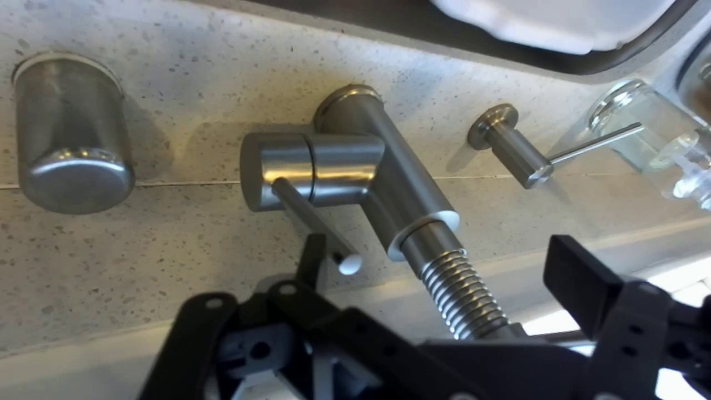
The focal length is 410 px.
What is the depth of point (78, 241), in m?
0.224
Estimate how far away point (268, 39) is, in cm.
23.0
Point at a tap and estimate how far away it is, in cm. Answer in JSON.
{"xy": [400, 172], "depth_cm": 24.0}
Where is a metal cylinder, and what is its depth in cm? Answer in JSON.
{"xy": [75, 139], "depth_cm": 17.0}
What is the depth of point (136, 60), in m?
0.208
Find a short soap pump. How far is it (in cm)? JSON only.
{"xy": [516, 144], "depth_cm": 36.1}
